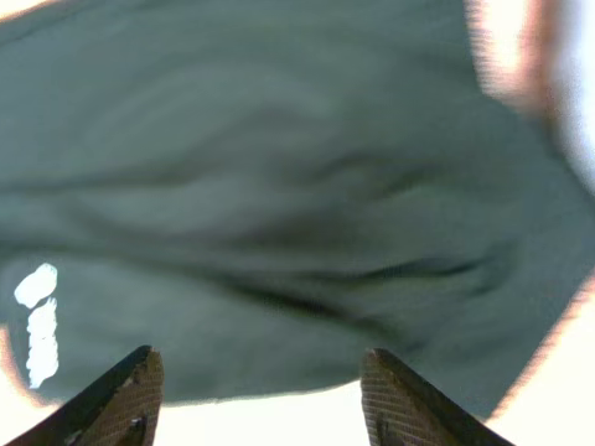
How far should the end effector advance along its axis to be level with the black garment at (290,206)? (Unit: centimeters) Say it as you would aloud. eighteen centimetres
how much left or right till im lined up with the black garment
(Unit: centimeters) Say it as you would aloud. right by two centimetres
